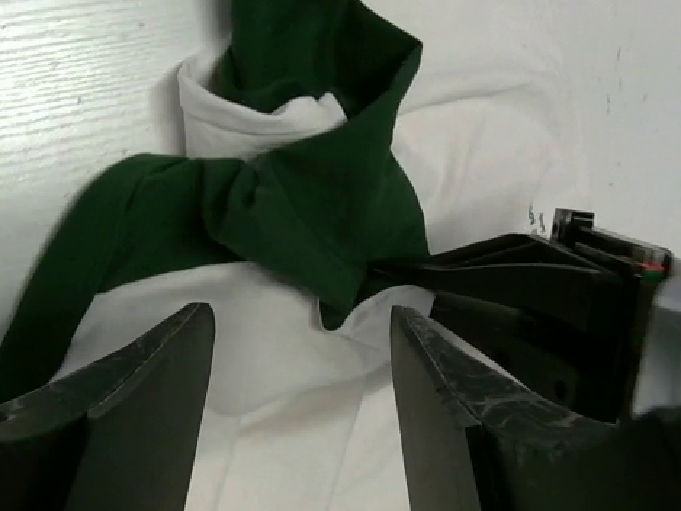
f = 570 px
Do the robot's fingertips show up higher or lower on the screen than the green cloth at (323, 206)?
Lower
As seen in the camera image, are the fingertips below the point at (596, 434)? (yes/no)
No
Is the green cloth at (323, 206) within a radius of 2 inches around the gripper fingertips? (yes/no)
No
